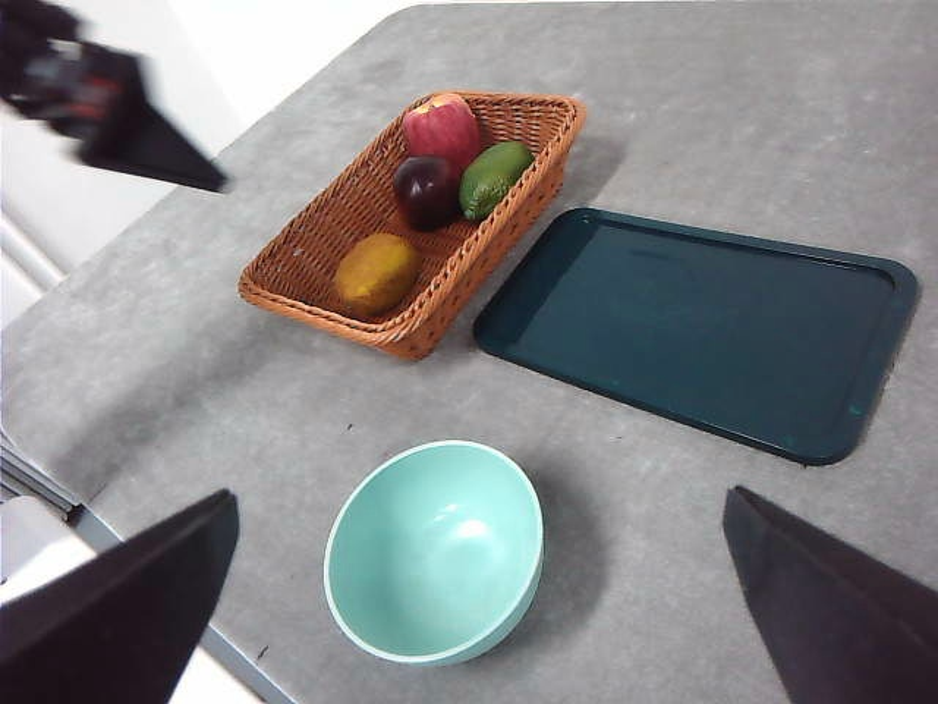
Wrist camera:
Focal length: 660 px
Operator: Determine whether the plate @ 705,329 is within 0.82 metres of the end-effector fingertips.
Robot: yes
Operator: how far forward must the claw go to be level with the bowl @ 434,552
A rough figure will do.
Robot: ~0.21 metres
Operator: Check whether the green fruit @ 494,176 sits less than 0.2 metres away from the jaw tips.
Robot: no
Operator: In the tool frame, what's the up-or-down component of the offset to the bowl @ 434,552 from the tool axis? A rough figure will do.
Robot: down 0.18 metres
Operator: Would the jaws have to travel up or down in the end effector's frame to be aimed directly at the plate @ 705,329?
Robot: down
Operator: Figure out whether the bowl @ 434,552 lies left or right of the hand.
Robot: left
